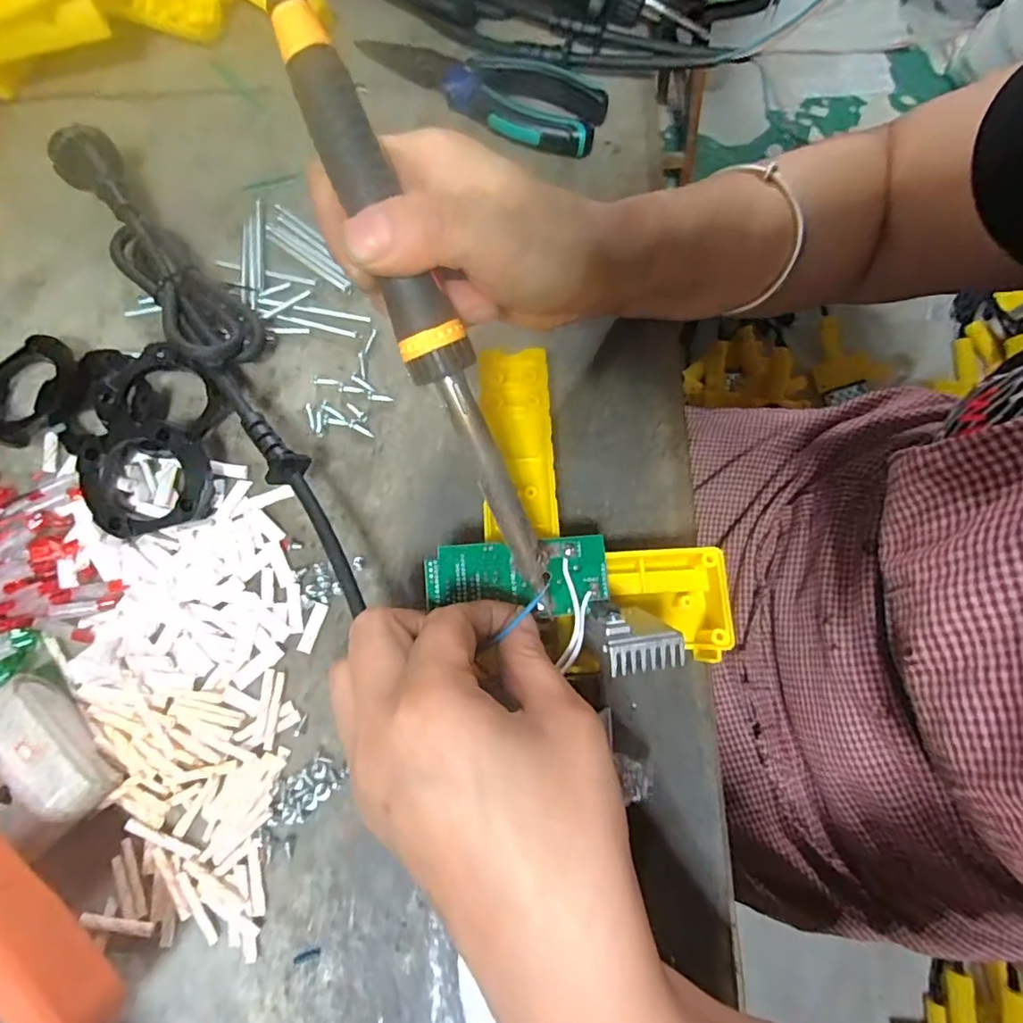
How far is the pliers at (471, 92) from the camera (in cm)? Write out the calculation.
Edges: (356, 45), (608, 103)
Real span across the line of sight ≈ 15.8 cm
Apparent span = √((608 − 356)² + (103 − 45)²) = 259 px
Focal length ≈ 550 px
Distance from the camera = focal length × real span ÷ apparent span = 550 × 15.8 ÷ 259 = 33.6 cm
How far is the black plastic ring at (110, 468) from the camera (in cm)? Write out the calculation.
Edges: (79, 480), (213, 480)
Real span across the line of sight ≈ 6.4 cm
Apparent span = 213 − 79 = 134 px
Distance from the camera = focal length × real span ÷ apparent span = 550 × 6.4 ÷ 134 = 26.3 cm
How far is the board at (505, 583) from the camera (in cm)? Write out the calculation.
Edges: (424, 586), (607, 573)
Real span across the line of sight ≈ 7.7 cm
Apparent span = √((607 − 424)² + (586 − 573)²) = 183 px
Distance from the camera = focal length × real span ÷ apparent span = 550 × 7.7 ÷ 183 = 23.1 cm
